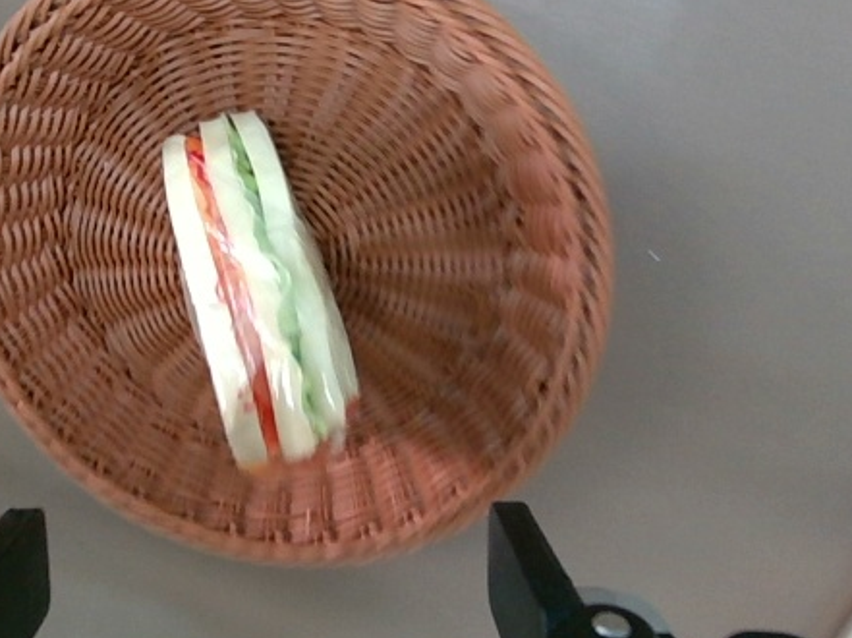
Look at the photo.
1. If a hand at the photo's centre reaches for the sandwich, does it go left or right?
Left
2. If the sandwich were pushed to the right in the image, would it end up nearer the photo's centre?
Yes
